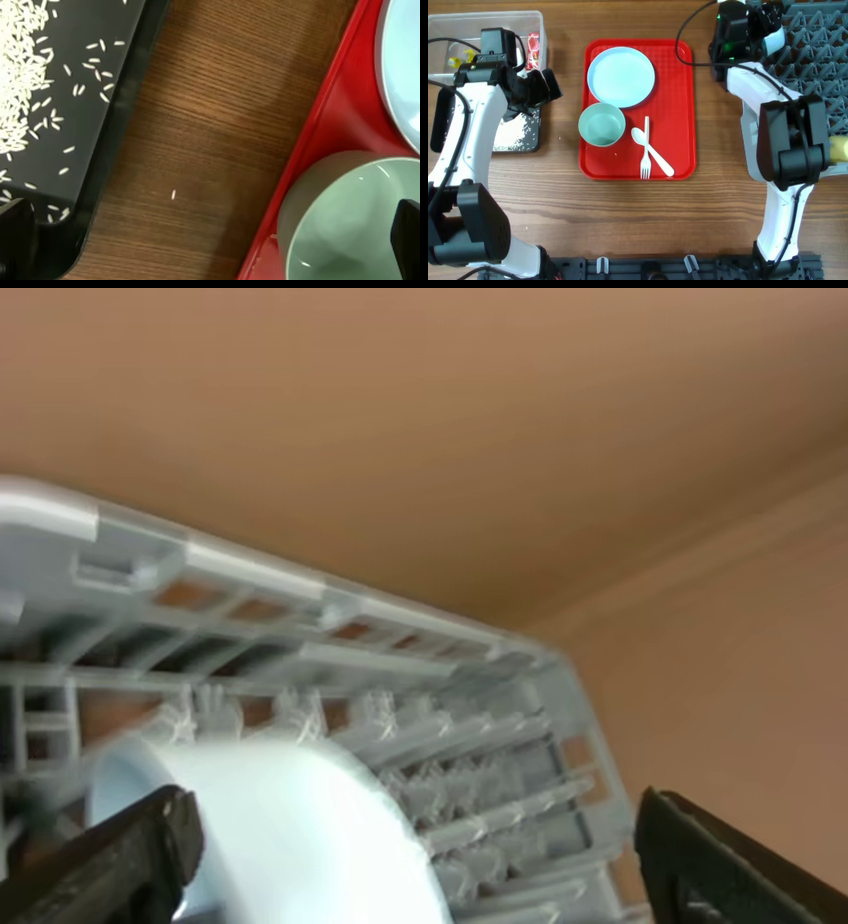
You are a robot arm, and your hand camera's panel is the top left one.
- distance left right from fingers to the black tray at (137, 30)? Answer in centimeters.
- left by 4.4 cm
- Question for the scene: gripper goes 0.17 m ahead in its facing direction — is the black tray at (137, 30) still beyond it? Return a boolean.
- false
